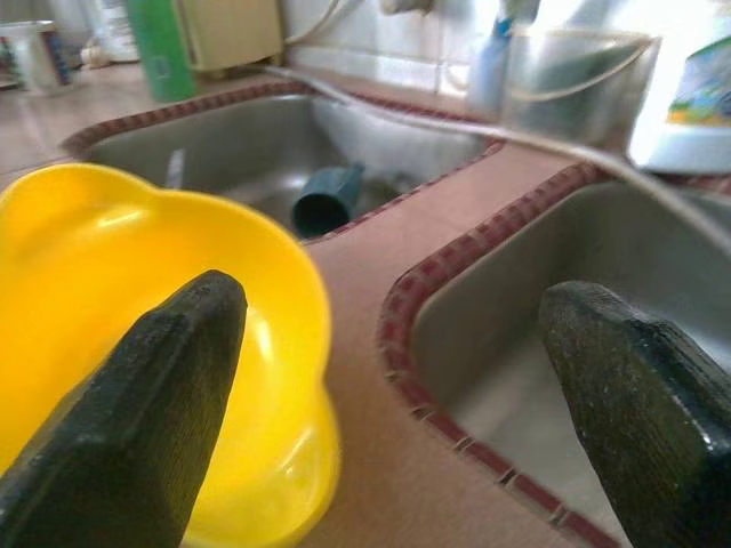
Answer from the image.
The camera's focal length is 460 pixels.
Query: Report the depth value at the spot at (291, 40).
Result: 757 millimetres
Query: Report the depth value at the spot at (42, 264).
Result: 158 millimetres
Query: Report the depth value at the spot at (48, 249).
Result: 159 millimetres
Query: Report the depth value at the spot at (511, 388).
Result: 376 millimetres
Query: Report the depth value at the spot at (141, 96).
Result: 664 millimetres
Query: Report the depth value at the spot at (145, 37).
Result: 581 millimetres
